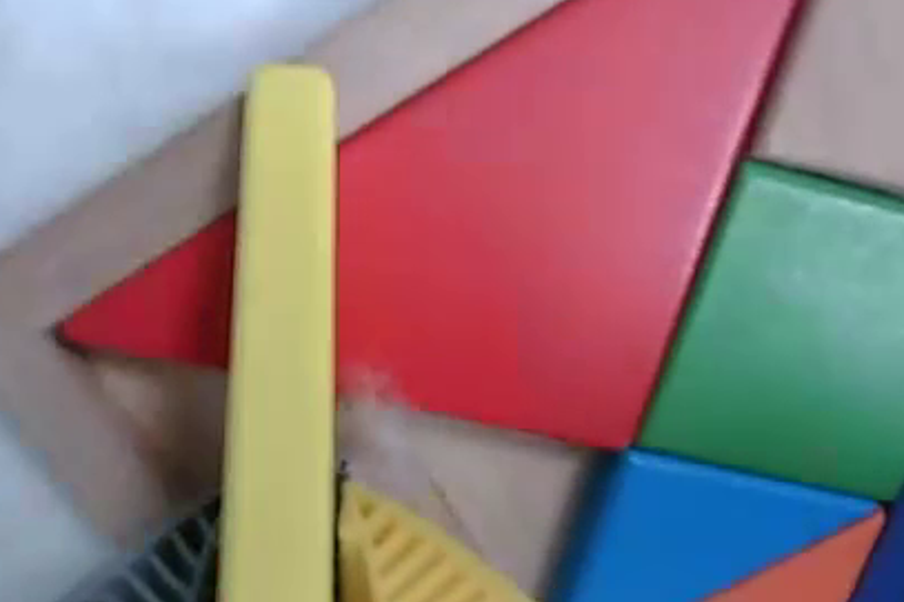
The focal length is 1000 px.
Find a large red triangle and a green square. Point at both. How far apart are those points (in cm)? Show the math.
Large red triangle: pixel (518, 229), depth ~ 11.0 cm
Green square: pixel (829, 329), depth ~ 11.3 cm
Gap across the image ~ 3.7 cm
Depth gap = 11.3 - 11.0 = 0.3 cm
Total distance = sqrt(gap across the image**2 + depth gap**2) = sqrt(3.7**2 + 0.3**2) = 3.7 cm
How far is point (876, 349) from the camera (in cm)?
11.4
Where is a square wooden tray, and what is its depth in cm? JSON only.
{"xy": [29, 329], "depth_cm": 11.5}
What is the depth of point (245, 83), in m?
0.11
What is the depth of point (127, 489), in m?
0.13
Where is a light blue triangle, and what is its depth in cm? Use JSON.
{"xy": [696, 532], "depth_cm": 12.2}
